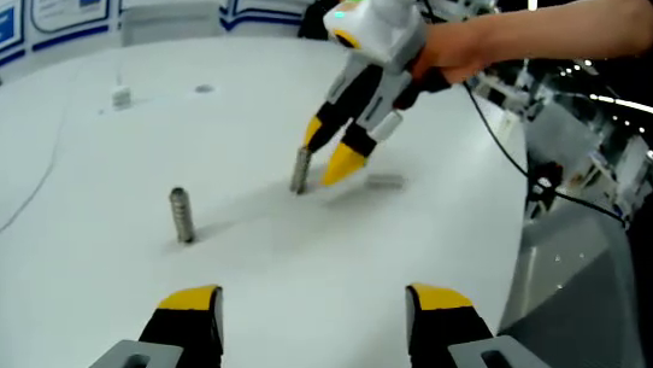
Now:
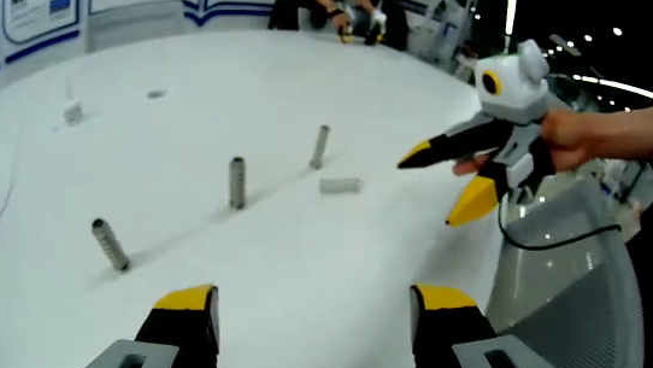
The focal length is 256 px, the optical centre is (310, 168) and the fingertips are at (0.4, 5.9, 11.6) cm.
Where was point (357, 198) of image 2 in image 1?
[400, 194]
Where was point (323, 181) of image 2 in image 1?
[371, 175]
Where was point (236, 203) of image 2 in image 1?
[297, 188]
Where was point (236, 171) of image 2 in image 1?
[302, 159]
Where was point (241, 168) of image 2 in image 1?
[308, 156]
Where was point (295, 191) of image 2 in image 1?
[347, 183]
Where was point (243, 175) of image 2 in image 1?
[306, 163]
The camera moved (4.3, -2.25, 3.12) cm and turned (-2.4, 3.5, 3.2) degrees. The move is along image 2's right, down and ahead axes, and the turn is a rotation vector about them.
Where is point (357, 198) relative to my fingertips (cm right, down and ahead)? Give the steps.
Same point in image 1: (400, 194)
Lens distortion: too large to triangulate
Estimated depth ≈ 30.1 cm
Right of the camera = (x − centre x) × depth / focal length = (357 − 310) × 30.1 / 256 = 5.5 cm
Down from the camera = (y − centre y) × depth / focal length = (198 − 168) × 30.1 / 256 = 3.5 cm
From the fingertips = (right, down, depth) − fingertips = (5.5, 3.5, 30.1) − (0.4, 5.9, 11.6) = (5.1, -2.4, 18.5) cm
Is that point where the fingertips would close? no
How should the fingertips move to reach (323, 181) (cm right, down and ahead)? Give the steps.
Same point in image 1: (371, 175)
Lens distortion: small
Corrected for the turn = (371, 175) rotated by (2.4, -3.5, -3.2) degrees = (355, 161)
Parallax in x = 355 − 323 = 32 px
Pixels from centre = 355 − 310 = 45 px
Depth = (focal length × move right − pixels from centre × move ahead) / parallax = (256 × 4.3 − 45 × 3.12) / 32 = (1100.8 − 140.4) / 32 = 960.4 / 32 = 30.0 cm
Right of the camera = (x − centre x) × depth / focal length = (323 − 310) × 30.0 / 256 = 1.5 cm
Down from the camera = (y − centre y) × depth / focal length = (181 − 168) × 30.0 / 256 = 1.5 cm
From the fingertips = (right, down, depth) − fingertips = (1.5, 1.5, 30.0) − (0.4, 5.9, 11.6) = (1.1, -4.4, 18.4) cm
Is that point where the fingertips would close? no
